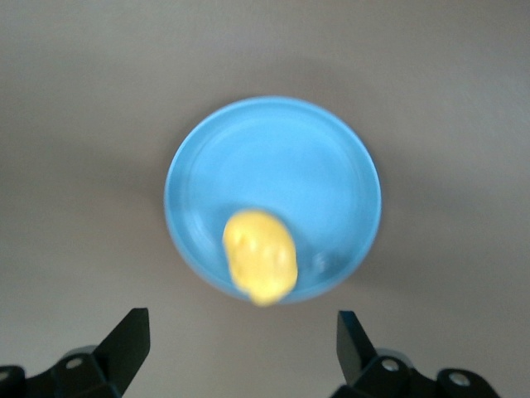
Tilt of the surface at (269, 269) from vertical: 84°
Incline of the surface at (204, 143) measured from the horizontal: 28°
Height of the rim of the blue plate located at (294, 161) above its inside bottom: 1.6 cm
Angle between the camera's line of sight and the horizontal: 71°
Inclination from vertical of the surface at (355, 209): 72°
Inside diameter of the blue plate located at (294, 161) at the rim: 18.9 cm
